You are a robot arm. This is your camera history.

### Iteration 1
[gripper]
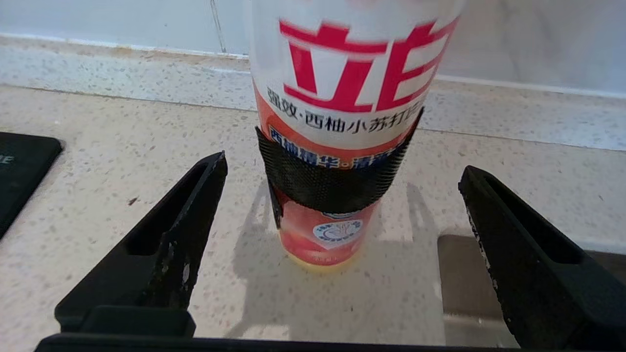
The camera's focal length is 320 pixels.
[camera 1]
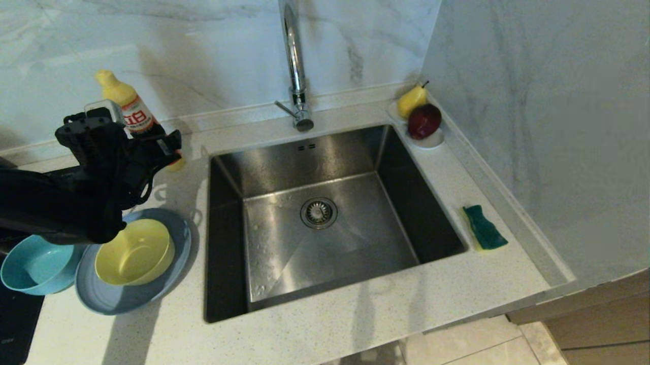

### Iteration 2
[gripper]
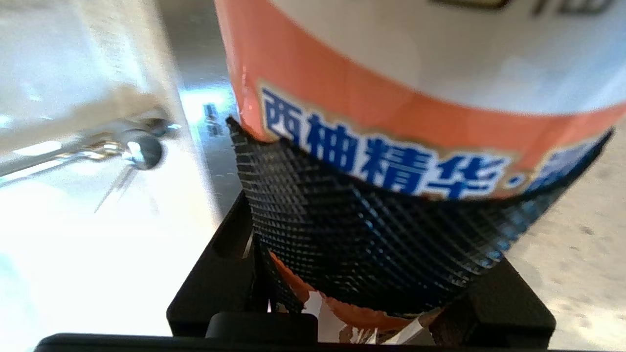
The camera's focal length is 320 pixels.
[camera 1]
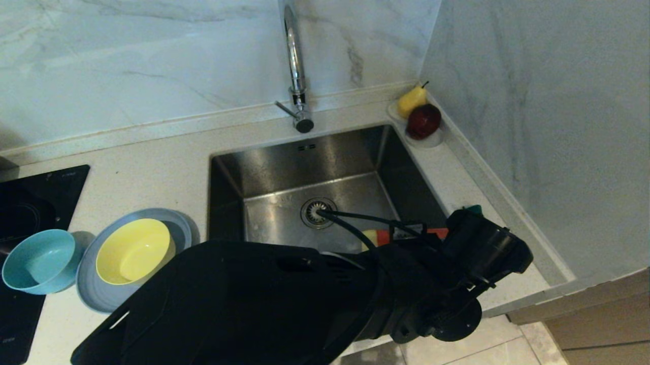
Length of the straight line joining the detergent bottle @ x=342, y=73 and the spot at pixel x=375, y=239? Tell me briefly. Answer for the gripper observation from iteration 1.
0.157 meters or so.
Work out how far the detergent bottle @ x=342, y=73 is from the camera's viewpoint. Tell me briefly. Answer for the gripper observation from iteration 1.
Looks like 0.080 meters.
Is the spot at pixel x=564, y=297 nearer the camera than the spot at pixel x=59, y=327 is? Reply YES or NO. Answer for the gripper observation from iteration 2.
YES
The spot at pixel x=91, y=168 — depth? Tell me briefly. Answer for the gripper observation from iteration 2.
Looks like 0.471 meters.
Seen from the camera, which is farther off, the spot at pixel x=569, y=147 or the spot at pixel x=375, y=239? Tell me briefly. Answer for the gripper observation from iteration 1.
Probably the spot at pixel x=569, y=147.
